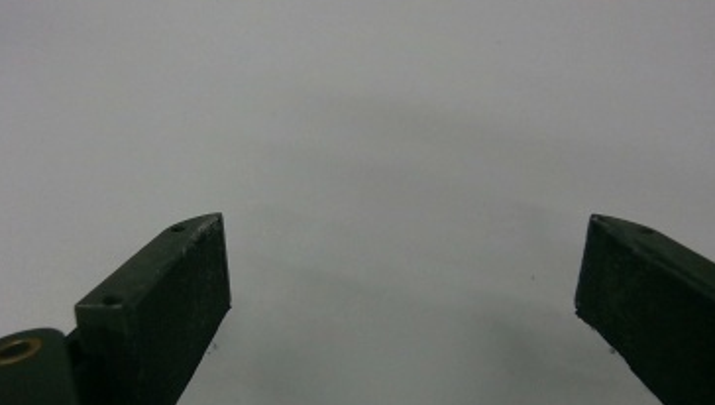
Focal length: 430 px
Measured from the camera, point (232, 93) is one hundred fifty-nine millimetres away.
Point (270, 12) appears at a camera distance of one hundred eighty-four millimetres.
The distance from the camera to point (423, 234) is one hundred thirty-one millimetres.
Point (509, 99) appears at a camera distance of one hundred sixty-one millimetres.
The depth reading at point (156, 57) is one hundred sixty-eight millimetres.
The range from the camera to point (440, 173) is one hundred forty-three millimetres.
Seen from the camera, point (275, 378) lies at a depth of one hundred nine millimetres.
